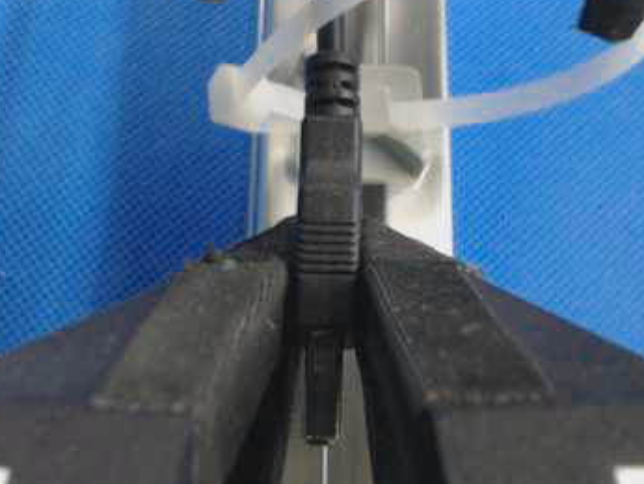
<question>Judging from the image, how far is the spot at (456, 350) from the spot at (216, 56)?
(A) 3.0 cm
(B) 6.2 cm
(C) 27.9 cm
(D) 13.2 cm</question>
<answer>(D)</answer>
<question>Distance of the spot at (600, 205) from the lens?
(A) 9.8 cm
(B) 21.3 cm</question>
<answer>(B)</answer>
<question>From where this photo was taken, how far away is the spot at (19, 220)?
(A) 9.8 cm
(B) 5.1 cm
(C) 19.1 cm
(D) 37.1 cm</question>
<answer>(C)</answer>
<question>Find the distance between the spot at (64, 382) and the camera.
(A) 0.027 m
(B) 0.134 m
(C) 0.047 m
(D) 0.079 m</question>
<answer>(D)</answer>
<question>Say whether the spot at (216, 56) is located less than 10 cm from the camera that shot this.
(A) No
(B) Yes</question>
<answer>(A)</answer>
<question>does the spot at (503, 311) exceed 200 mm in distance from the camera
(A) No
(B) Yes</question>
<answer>(A)</answer>
